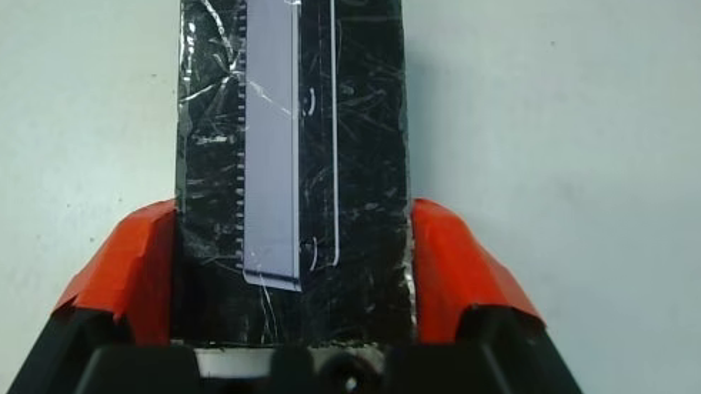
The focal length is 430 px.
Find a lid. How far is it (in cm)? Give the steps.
Pixel: (289, 106)
Edges: (179, 123), (404, 118)
Span in pixels = sqrt((404 - 179)**2 + (123 - 118)**2) = 225 px
Actual span ~ 5.8 cm
Depth = focal length * actual span / span in pixels = 430 * 5.8 / 225 = 11.1 cm
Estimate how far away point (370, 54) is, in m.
0.109
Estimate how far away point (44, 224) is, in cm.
13.5
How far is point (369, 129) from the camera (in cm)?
10.7
